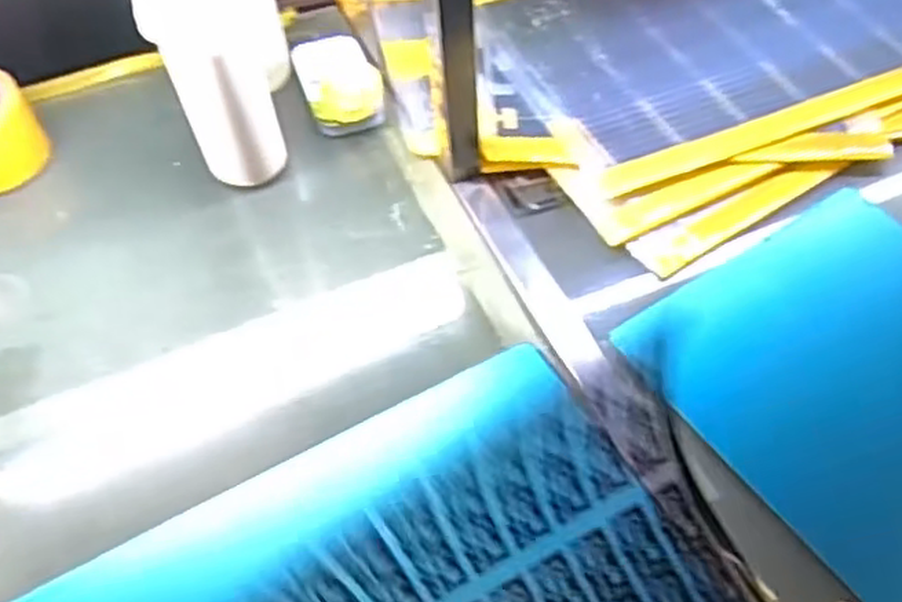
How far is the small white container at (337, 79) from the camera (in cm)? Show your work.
Endpoints: (323, 37), (359, 131)
Real size ≈ 9.6 cm
Size in the image = √((359 − 323)² + (131 − 37)²) = 101 px
Focal length ≈ 780 px
Depth = focal length × real size / size in the image = 780 × 9.6 / 101 = 74.1 cm
